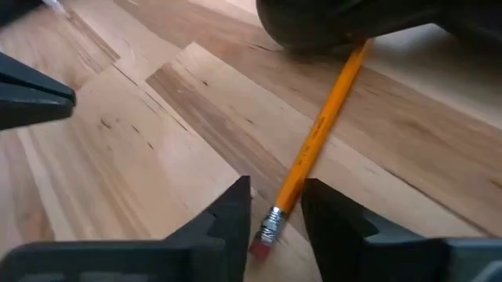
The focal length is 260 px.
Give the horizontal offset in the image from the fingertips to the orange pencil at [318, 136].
Something like 1.3 cm right.

